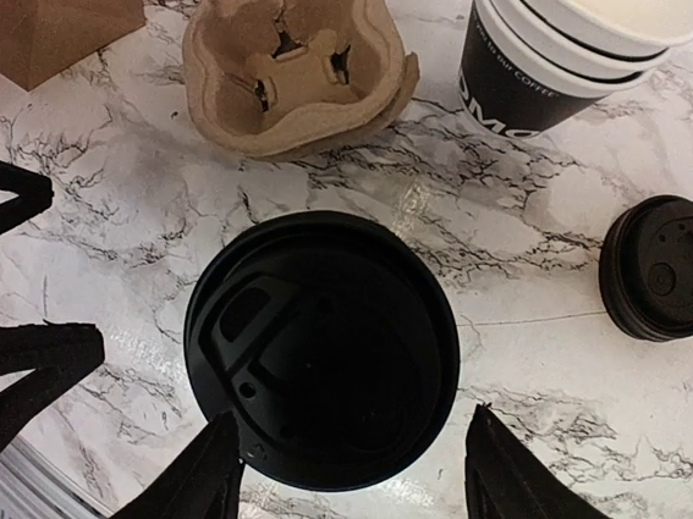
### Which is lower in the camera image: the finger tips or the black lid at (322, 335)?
the finger tips

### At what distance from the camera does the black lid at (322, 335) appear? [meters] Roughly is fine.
0.11 m

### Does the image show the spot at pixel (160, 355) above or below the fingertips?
above

